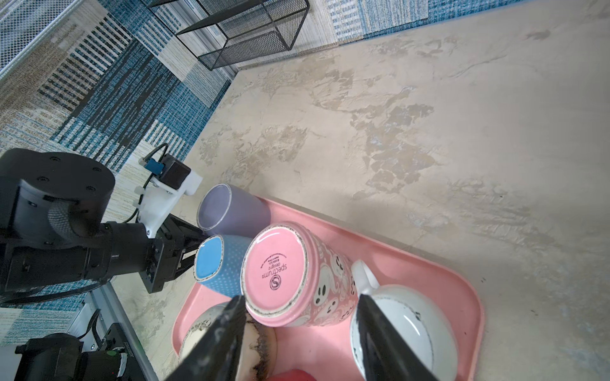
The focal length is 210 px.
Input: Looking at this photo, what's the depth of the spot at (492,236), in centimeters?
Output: 22.0 centimeters
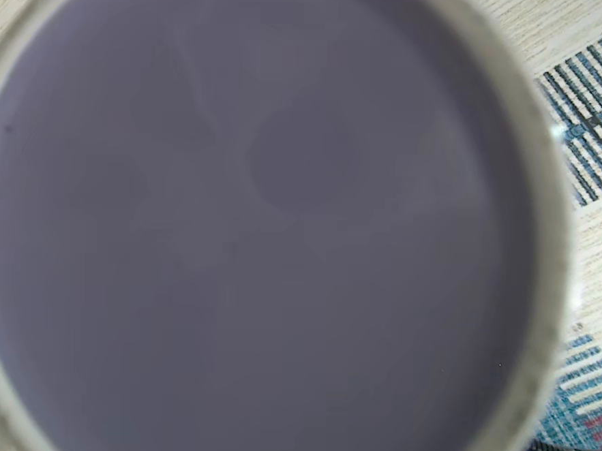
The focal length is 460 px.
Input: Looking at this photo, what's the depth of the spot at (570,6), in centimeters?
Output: 68.1 centimeters
